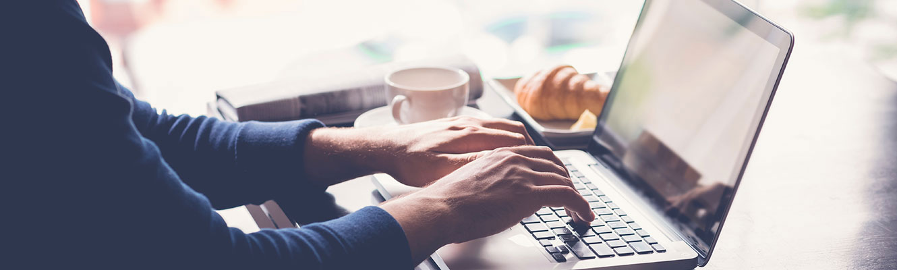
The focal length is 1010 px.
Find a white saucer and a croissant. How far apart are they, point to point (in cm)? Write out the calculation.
White saucer: pixel (388, 120), depth ≈ 105.4 cm
Croissant: pixel (559, 94), depth ≈ 107.3 cm
Offset in the image plane ≈ 18.1 cm
Depth offset = 107.3 - 105.4 = 1.9 cm
Total distance = sqrt(offset in the image plane^2 + depth offset^2) = sqrt(18.1^2 + 1.9^2) = 18.2 cm
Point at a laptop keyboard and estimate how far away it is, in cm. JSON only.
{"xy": [590, 235], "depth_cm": 82.8}
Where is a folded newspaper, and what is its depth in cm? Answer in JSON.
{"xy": [326, 93], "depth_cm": 109.1}
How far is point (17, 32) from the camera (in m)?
0.665
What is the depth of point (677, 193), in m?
0.878
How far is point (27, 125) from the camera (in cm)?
66.6
